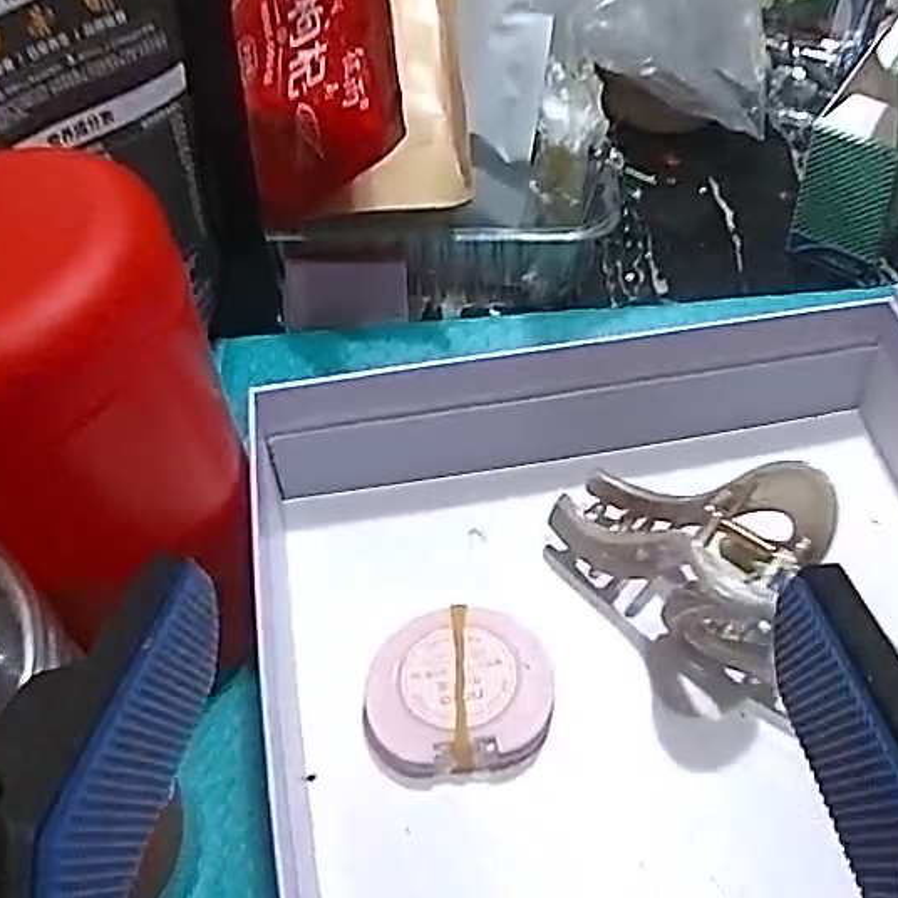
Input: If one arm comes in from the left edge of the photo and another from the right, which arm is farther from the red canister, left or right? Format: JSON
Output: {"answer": "right"}
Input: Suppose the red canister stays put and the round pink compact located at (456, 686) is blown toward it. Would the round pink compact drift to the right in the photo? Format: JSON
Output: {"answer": "no"}
